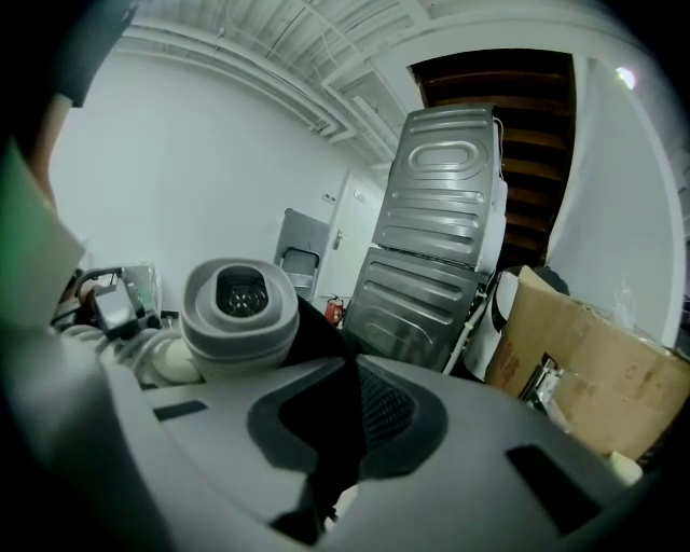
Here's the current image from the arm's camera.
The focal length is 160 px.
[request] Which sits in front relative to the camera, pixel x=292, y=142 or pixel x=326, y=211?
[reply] That's pixel x=292, y=142.
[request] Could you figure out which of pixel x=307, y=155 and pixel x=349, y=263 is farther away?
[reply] I think pixel x=349, y=263.
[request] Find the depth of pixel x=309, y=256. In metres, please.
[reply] About 1.99 m.
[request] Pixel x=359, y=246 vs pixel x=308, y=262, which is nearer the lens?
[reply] Looks like pixel x=308, y=262.
